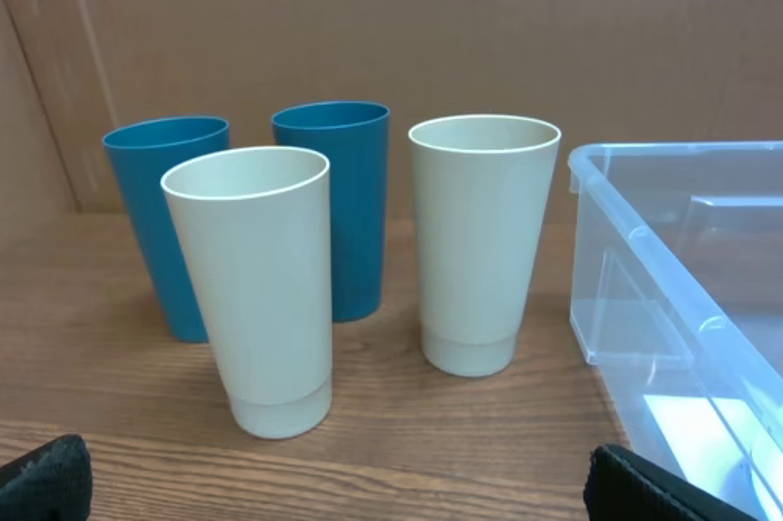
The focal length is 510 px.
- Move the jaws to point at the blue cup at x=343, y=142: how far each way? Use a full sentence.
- The gripper is lined up with the blue cup at x=343, y=142 once it moves 0.0 cm to the right and 0.5 cm up.
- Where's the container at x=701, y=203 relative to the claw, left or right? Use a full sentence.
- Aligning the TCP with the container at x=701, y=203 requires a shift to the right.
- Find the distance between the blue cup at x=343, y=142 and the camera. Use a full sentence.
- The distance from the camera to the blue cup at x=343, y=142 comes out to 35.1 cm.
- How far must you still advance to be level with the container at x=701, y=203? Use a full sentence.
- Along the tool axis, the container at x=701, y=203 sits beyond the tool tip by 29.0 cm.
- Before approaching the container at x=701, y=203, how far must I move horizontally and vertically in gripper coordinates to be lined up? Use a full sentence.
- It's 26.5 cm to the right and 3.9 cm down in the gripper's frame.
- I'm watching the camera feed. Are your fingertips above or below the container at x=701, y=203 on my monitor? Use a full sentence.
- The fingertips appear below the container at x=701, y=203 in the image.
